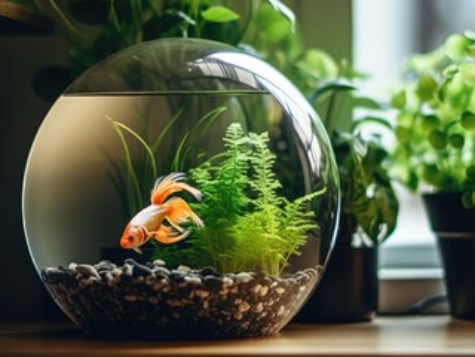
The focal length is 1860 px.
Prompt: Does the green aquatic plant at pixel (244, 211) measure less than 0.07 metres from side to side? True or false?
Response: false

Prompt: For my lab report, what is the width of the glass aquarium bowl? Roughly is fine.
Response: about 0.3 metres

Prompt: Estimate the distance from the camera to the glass aquarium bowl. Roughly is fine.
Response: about 1.7 metres

Prompt: What's the z-distance of the green aquatic plant at pixel (244, 211) from the camera? Roughly is fine.
Response: about 1.7 metres

